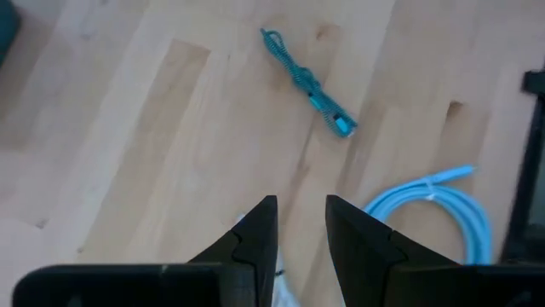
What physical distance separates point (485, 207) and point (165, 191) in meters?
0.347

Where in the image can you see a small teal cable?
[308, 83]

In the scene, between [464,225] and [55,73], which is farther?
[55,73]

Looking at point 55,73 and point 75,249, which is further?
point 55,73

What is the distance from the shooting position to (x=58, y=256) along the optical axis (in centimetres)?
28.8

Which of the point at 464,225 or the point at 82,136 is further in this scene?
the point at 82,136

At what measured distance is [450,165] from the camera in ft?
0.990

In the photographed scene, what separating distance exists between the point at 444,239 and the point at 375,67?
0.664ft

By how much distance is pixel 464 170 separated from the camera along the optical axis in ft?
0.929

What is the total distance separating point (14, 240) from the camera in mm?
290

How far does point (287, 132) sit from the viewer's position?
30.8cm

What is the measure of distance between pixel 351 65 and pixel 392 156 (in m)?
0.115

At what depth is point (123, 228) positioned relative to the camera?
0.292 meters

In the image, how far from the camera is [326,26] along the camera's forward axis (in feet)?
1.075

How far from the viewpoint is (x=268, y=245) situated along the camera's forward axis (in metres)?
0.072

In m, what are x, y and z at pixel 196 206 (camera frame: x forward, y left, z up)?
(0.296, 0.084, -0.054)

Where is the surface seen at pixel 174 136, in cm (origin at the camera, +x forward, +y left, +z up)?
(30.8, 11.2, 2.3)

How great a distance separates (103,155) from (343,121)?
267mm
